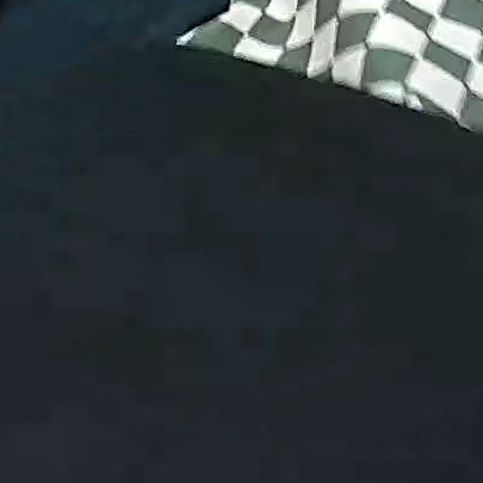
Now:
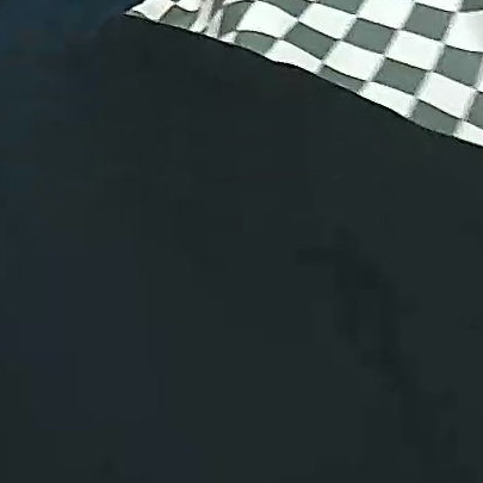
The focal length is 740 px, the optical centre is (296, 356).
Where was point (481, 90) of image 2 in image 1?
out of view
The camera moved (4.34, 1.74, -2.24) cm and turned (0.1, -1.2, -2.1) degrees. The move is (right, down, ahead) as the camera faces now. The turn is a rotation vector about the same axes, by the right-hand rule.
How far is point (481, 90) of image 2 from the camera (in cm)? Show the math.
Match in image 1: out of view, so can't triangulate
Estimated depth ≈ 20.6 cm
